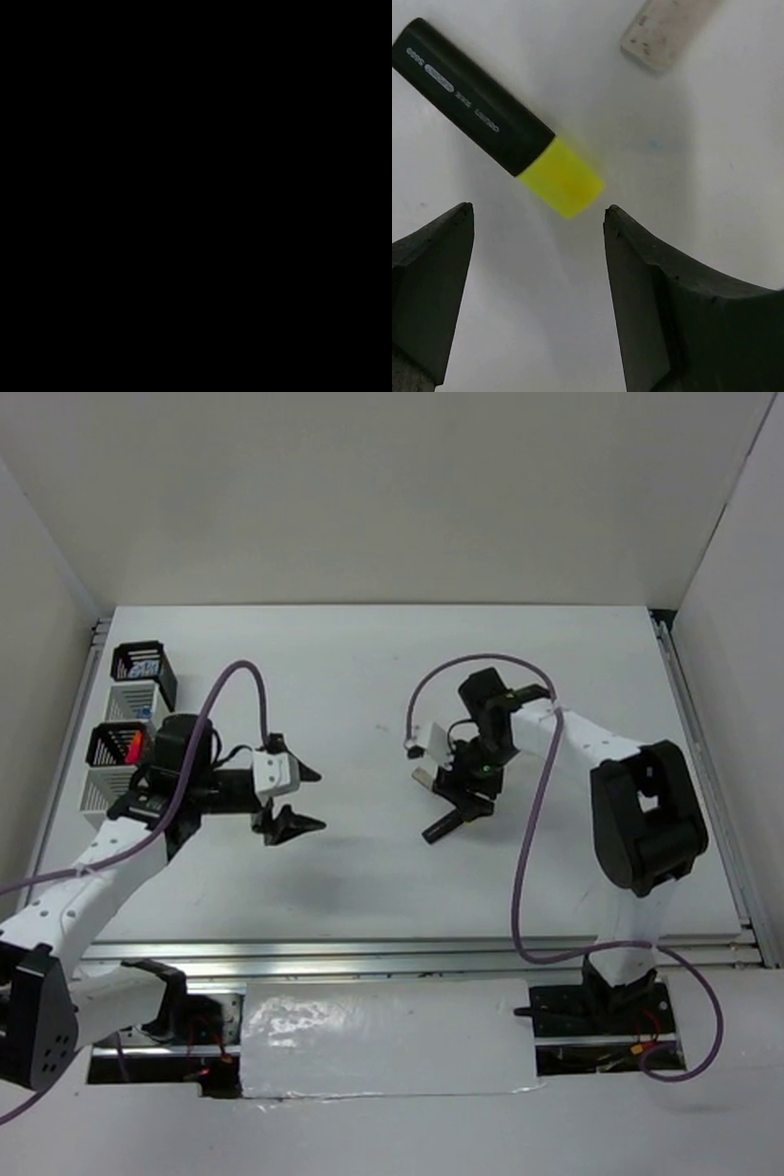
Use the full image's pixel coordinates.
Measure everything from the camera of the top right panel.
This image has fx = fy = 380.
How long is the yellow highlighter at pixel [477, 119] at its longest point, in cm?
about 10.5 cm
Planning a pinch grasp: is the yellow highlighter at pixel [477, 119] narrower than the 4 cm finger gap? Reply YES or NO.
YES
